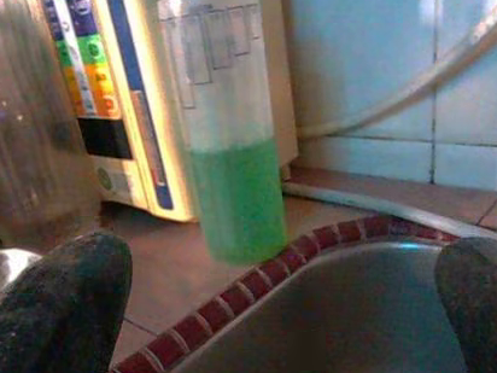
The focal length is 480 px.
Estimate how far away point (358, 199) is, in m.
0.389
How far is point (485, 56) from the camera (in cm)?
35.6
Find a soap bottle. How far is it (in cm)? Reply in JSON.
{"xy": [224, 128], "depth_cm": 29.8}
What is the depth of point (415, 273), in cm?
35.0
